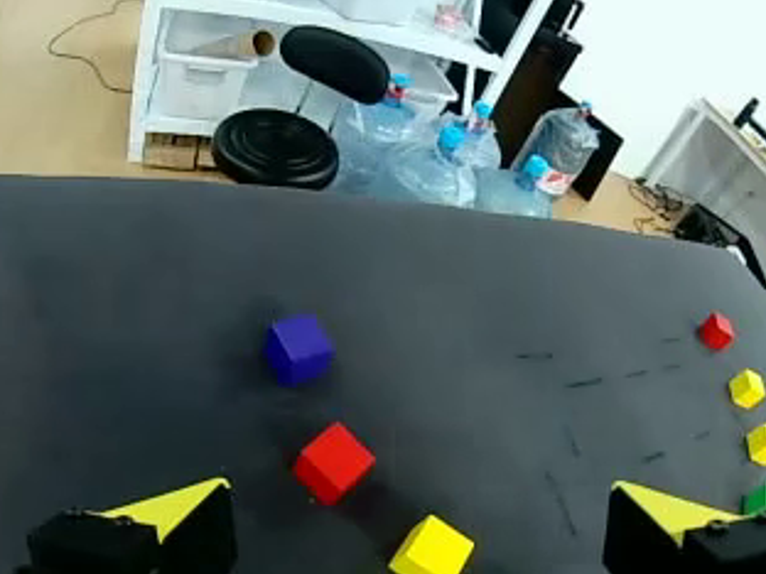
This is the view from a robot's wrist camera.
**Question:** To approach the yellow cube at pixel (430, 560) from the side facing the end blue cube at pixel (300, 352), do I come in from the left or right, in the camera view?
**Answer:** left

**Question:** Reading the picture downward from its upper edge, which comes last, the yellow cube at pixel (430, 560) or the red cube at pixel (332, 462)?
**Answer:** the yellow cube

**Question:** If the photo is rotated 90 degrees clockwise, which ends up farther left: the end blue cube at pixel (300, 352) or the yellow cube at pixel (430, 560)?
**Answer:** the yellow cube

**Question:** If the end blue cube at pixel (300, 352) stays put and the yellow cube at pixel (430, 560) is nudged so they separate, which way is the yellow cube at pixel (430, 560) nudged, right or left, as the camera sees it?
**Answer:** right

